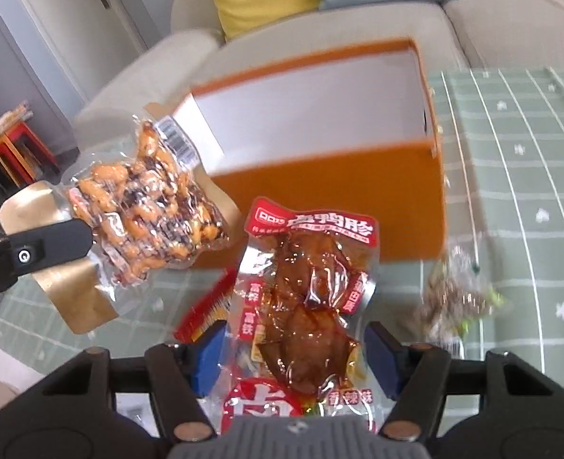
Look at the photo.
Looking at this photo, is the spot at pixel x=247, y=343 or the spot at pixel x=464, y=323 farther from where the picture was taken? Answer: the spot at pixel x=464, y=323
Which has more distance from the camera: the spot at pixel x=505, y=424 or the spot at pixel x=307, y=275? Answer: the spot at pixel x=307, y=275
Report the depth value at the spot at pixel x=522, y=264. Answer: approx. 24.0 centimetres
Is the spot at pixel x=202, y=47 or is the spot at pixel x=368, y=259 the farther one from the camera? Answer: the spot at pixel x=202, y=47
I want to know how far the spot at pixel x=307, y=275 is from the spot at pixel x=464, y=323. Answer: approx. 14.2 centimetres
